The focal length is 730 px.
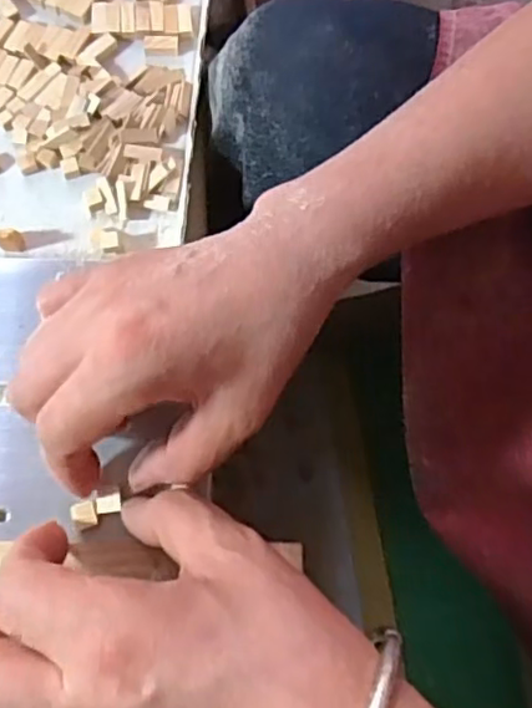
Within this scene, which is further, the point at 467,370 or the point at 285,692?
the point at 467,370

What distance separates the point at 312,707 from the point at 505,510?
0.670ft

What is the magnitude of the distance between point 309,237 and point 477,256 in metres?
0.138

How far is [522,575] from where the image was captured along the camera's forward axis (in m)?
0.413

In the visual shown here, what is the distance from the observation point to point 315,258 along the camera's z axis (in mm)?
291

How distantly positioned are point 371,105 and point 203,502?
0.690ft

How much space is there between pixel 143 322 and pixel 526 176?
0.611 feet

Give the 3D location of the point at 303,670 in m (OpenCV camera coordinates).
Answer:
(0.010, 0.092, 0.255)

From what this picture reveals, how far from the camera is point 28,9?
0.472 metres

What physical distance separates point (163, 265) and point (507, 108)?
16.3cm

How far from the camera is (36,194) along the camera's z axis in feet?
1.482

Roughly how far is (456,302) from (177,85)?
228mm

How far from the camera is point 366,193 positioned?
0.298 metres

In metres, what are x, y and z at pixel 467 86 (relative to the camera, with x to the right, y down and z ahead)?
(0.091, -0.120, 0.318)

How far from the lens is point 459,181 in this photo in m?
0.312

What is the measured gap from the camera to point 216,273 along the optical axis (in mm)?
287

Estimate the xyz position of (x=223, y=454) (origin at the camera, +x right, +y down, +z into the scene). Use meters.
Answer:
(-0.018, 0.037, 0.309)

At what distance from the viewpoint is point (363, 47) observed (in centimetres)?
36.5

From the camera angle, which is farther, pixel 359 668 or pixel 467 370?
pixel 467 370

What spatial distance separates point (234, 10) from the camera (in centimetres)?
97.1

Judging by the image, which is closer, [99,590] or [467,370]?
[99,590]
